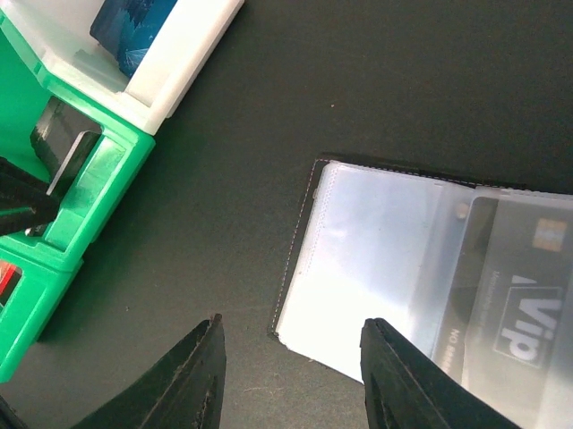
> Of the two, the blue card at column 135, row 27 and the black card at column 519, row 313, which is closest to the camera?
black card
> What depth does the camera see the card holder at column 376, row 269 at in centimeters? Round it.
16
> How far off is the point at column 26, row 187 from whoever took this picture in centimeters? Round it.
20
